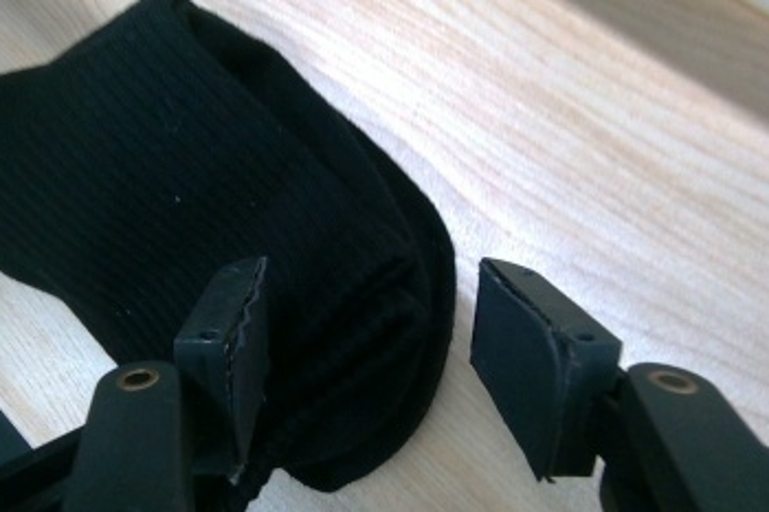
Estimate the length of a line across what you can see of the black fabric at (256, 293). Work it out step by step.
Actual span ≈ 13.1 cm
Edge pixels: (51, 64), (394, 447)
Span in the image = √((394 - 51)² + (447 - 64)²) = 514 px
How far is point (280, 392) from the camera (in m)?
0.10
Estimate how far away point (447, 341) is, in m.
0.11
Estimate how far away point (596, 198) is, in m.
0.13
